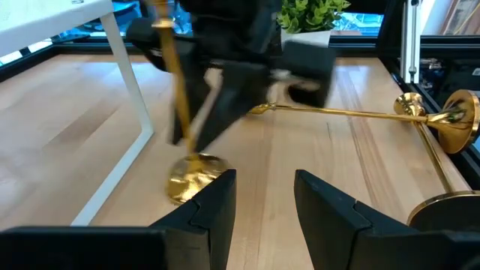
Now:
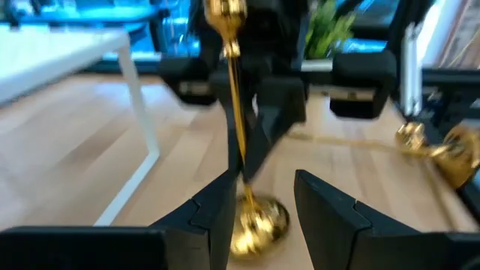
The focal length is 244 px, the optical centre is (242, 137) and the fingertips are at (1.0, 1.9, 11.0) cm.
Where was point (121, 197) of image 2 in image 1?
[114, 175]
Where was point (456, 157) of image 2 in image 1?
[454, 123]
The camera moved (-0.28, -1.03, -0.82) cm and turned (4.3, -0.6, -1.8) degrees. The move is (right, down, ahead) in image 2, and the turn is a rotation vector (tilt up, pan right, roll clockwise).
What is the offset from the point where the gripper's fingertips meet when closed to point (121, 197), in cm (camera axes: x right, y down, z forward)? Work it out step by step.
Same point in image 1: (114, 175)
Lens distortion: small
With the camera's turn undone = (114, 175) rotated by (-4.3, 0.6, 1.8) degrees = (114, 190)
Disparity in x = 114 - 121 = -7 px, too small to triangulate
Depth ≈ 26.1 cm
Right of the camera ≈ -13.1 cm
Down from the camera ≈ 6.5 cm
From the fingertips = (right, down, depth) - fingertips = (-13.1, 6.5, 26.1) - (1.0, 1.9, 11.0) = (-14.1, 4.6, 15.1) cm
Would closing now pinch that exact spot? no
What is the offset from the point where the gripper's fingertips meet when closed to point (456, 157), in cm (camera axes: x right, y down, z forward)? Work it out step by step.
Same point in image 1: (454, 123)
Lens distortion: small
With the camera's turn undone = (454, 123) rotated by (-4.3, 0.6, 1.8) degrees = (458, 148)
Disparity in y = 148 - 157 = -9 px, too small to triangulate
Depth ≈ 25.3 cm
Right of the camera ≈ 22.6 cm
Down from the camera ≈ 2.1 cm
From the fingertips = (right, down, depth) - fingertips = (22.6, 2.1, 25.3) - (1.0, 1.9, 11.0) = (21.6, 0.2, 14.3) cm
Would closing now pinch that exact spot? no
